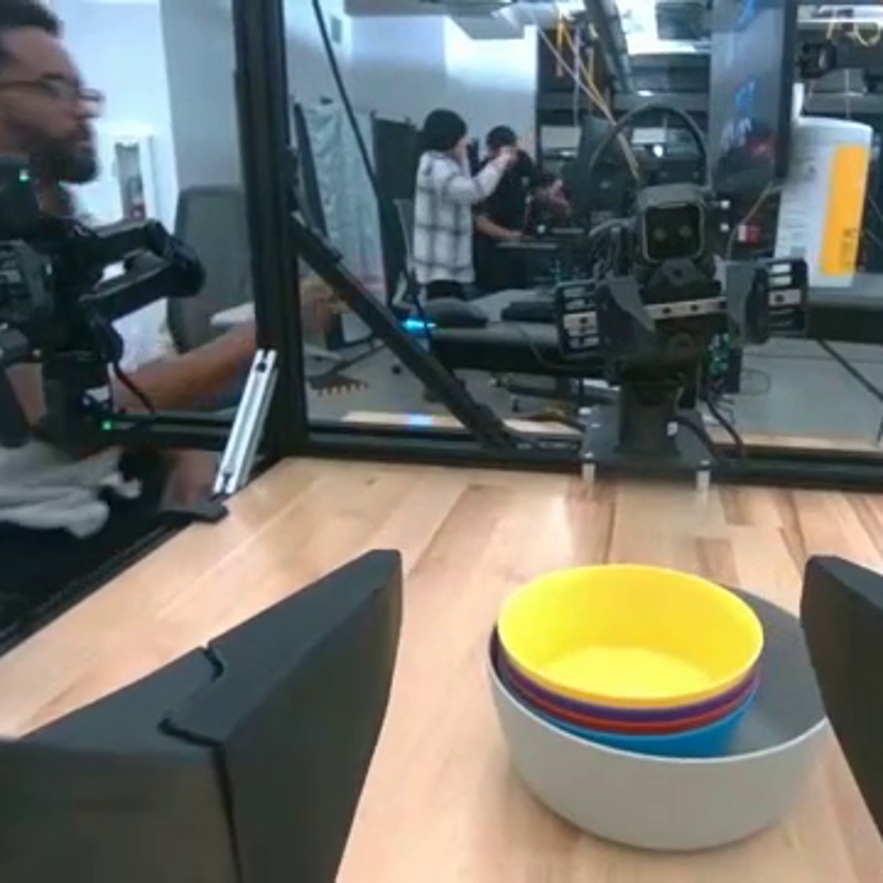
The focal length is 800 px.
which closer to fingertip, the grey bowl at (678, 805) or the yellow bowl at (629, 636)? the grey bowl
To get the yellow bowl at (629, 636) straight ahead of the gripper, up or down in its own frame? down
